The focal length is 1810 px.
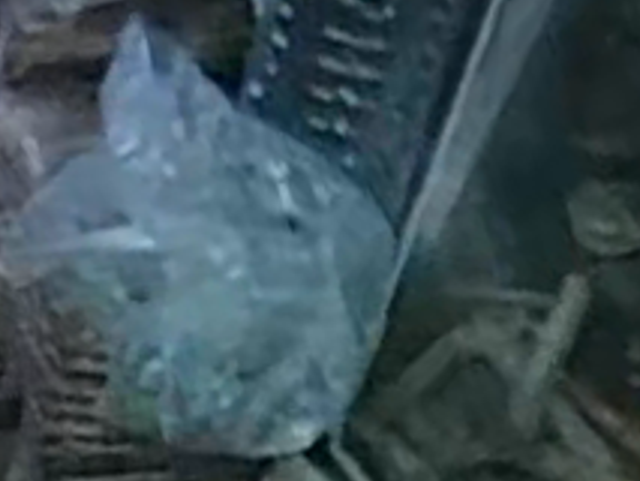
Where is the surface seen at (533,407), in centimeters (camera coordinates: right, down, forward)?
(21.3, 16.8, 187.8)

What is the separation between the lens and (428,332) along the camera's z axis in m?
1.863

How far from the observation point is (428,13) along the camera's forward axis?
5.857 feet

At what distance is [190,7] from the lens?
1946 millimetres

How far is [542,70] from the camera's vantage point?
5.909ft

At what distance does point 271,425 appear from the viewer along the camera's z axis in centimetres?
171.9

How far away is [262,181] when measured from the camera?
5.769 ft

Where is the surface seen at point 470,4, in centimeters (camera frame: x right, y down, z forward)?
(14.5, -23.1, 180.1)

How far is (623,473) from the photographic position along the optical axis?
1.867 meters

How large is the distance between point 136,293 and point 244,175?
0.510 ft

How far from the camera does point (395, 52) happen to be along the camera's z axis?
178.6cm

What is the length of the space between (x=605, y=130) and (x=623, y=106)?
0.029 m

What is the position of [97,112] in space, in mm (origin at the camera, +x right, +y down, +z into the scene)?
(-231, -133, 1870)

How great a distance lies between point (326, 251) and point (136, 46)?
339 millimetres

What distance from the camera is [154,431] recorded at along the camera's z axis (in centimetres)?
175.2

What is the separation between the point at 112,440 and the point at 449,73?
485 mm
